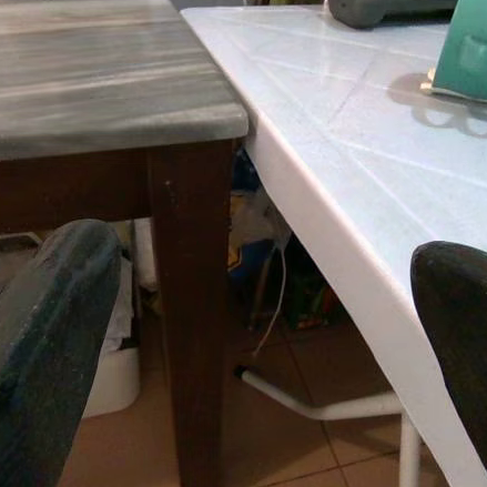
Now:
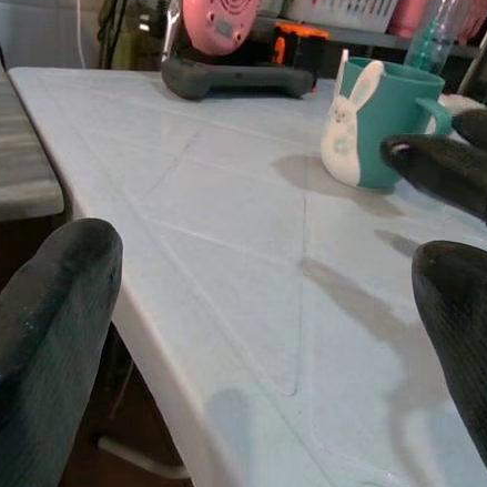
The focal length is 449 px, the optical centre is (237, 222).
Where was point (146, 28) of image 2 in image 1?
out of view
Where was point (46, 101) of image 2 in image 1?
[218, 36]
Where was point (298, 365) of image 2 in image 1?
out of view
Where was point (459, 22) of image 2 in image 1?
out of view
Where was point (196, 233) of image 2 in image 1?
[391, 155]
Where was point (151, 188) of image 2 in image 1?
[335, 111]
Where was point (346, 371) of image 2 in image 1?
out of view
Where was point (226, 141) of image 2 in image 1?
[407, 68]
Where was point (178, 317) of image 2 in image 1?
[386, 232]
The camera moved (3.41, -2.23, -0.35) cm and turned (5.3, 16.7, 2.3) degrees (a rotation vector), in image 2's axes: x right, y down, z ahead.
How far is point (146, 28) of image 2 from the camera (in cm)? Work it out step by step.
Match in image 1: out of view, so can't triangulate
Depth by eye ~ 62.4 cm
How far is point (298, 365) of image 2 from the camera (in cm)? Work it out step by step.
Match in image 1: out of view, so can't triangulate
Depth by eye ~ 19.3 cm
